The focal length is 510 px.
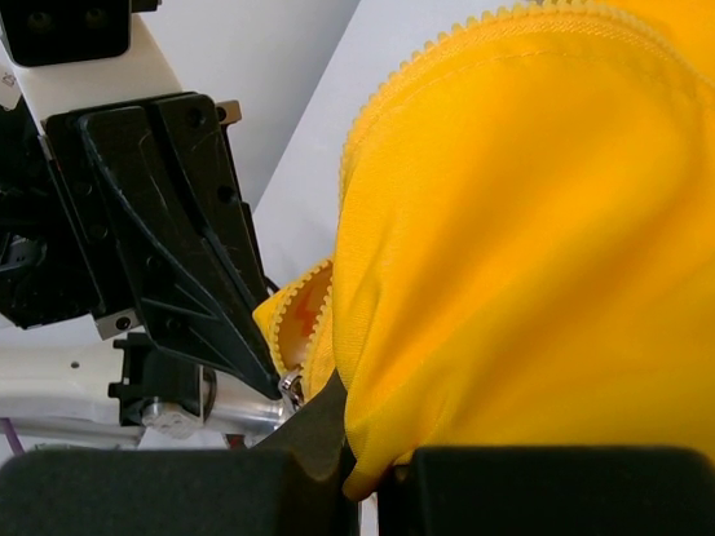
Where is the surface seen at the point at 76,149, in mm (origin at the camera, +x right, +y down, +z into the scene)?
(-105, -45, 196)

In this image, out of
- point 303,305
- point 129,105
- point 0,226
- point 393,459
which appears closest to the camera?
point 393,459

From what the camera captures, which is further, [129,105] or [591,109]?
[129,105]

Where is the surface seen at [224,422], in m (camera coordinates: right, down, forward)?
(-0.134, 0.156, 0.510)

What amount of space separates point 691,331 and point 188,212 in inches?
7.04

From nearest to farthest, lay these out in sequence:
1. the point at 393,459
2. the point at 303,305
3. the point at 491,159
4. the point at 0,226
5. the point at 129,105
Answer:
the point at 393,459 → the point at 491,159 → the point at 303,305 → the point at 129,105 → the point at 0,226

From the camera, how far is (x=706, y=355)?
0.284ft

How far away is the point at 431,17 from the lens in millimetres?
565

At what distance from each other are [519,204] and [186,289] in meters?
0.15

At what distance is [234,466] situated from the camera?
0.03 m

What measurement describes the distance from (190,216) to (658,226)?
170 mm

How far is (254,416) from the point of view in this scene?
1.706ft

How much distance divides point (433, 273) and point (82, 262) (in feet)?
0.88

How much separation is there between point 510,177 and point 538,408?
0.04 meters

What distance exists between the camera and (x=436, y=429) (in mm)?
83

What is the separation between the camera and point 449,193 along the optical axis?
0.304 ft

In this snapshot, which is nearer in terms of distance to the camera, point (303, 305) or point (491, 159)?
point (491, 159)

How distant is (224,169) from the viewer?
21.3 cm

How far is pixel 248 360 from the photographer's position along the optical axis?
0.619ft

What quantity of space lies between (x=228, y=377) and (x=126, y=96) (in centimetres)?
36.3

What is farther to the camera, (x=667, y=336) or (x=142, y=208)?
(x=142, y=208)

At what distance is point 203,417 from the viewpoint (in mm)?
485

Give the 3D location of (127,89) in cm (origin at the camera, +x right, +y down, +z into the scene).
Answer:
(-9.1, -7.1, 20.7)
